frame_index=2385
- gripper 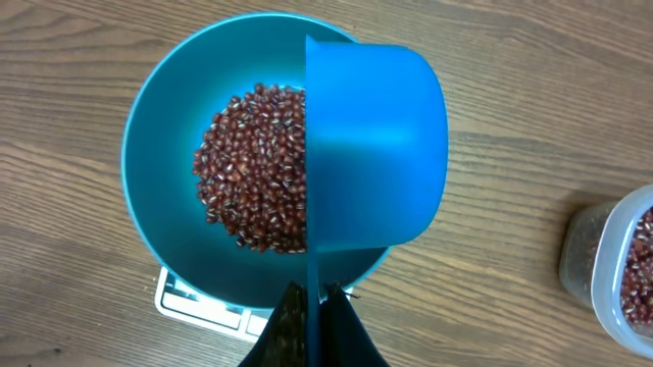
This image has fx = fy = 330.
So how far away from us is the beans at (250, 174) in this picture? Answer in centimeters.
23.0 cm.
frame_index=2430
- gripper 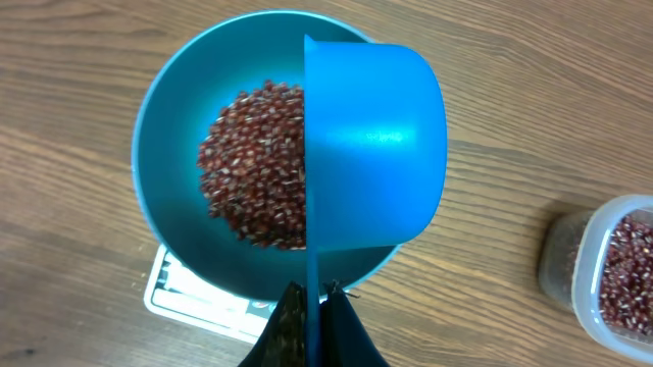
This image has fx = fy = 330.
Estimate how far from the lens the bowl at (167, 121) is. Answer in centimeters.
20.2 cm.
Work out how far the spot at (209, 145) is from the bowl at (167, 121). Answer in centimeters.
3.9 cm.
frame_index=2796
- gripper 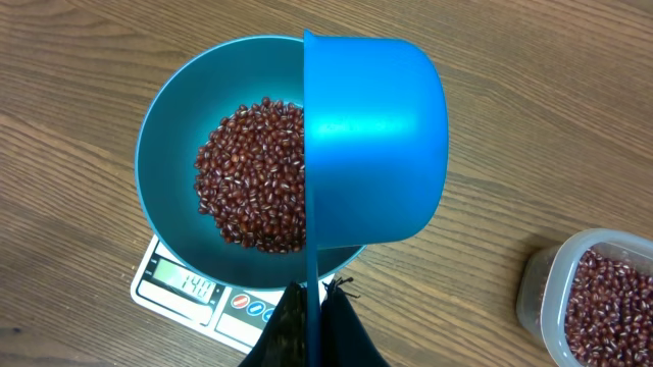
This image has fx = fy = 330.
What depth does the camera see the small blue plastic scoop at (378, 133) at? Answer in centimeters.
9.7 cm.
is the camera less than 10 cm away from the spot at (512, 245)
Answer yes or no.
No.
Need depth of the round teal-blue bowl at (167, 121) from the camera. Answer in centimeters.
22.7 cm.
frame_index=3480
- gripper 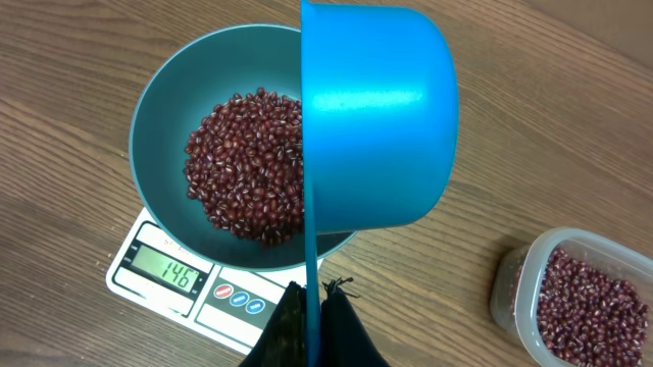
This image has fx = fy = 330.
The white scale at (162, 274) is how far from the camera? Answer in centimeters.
26.8 cm.
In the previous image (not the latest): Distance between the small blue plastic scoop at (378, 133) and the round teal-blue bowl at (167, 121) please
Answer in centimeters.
18.1 cm.
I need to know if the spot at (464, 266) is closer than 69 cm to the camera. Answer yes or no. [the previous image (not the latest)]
Yes.
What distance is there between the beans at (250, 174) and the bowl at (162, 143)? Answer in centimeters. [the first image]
5.9 cm.
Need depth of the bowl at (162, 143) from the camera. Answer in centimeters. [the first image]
21.3 cm.
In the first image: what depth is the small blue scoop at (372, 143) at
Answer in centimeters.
9.3 cm.
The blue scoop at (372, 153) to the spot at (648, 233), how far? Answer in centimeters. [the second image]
32.4 cm.
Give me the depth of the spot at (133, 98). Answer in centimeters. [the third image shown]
31.6 cm.
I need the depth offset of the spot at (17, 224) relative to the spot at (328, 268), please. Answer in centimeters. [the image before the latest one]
8.5 cm.
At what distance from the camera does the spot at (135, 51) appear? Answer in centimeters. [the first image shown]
28.8 cm.
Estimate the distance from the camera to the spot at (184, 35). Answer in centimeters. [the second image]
28.5 cm.
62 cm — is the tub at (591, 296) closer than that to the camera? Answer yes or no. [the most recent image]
Yes.
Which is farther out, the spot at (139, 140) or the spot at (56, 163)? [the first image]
The spot at (56, 163).
